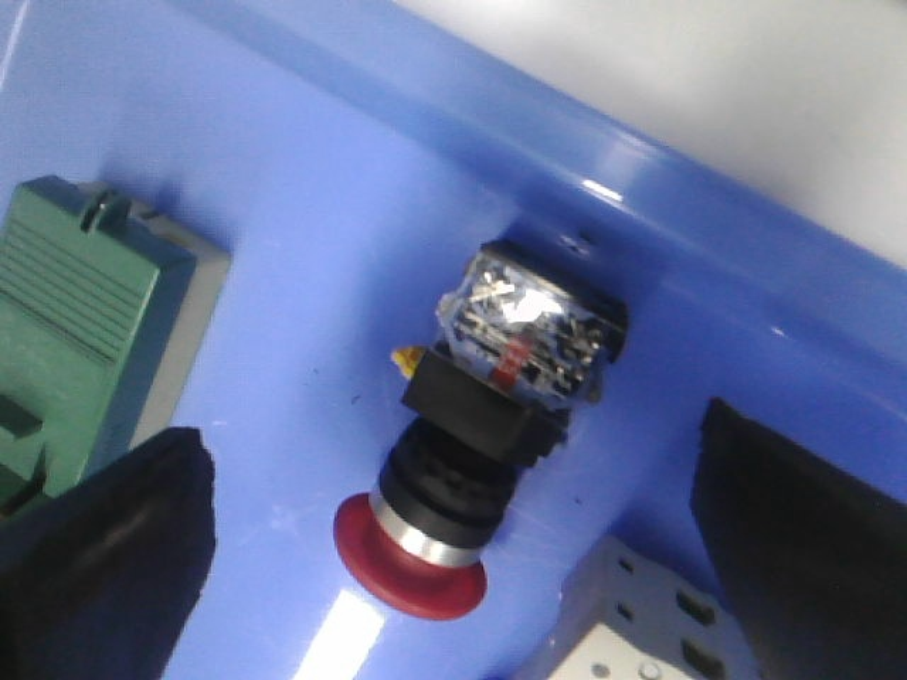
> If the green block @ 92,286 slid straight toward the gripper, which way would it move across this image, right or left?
right
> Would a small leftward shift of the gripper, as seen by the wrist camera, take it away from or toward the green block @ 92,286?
toward
